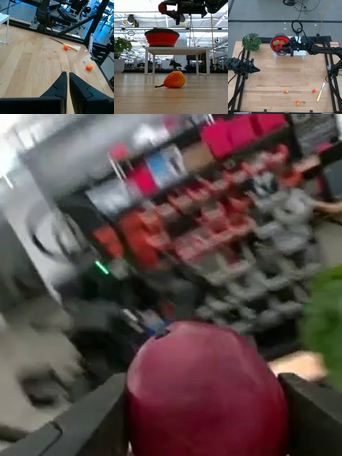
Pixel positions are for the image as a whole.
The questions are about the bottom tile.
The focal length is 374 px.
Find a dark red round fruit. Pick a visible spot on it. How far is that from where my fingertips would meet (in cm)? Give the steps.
Where the fingertips would meet: pixel (202, 387), depth ≈ 10.9 cm
Dark red round fruit: pixel (208, 409), depth ≈ 8.6 cm
Forward = object depth - fingertip depth = 8.6 - 10.9 = -2.3 cm
Right of the fingertips ≈ -0.1 cm
Down from the fingertips ≈ 0.1 cm
Distance = √(forward² + right² + down²) = √((-2.3)² + (-0.1)² + 0.1²) = 2.3 cm
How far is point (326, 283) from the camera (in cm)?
41.7
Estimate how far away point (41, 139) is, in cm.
420.0
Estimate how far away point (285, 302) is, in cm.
218.8
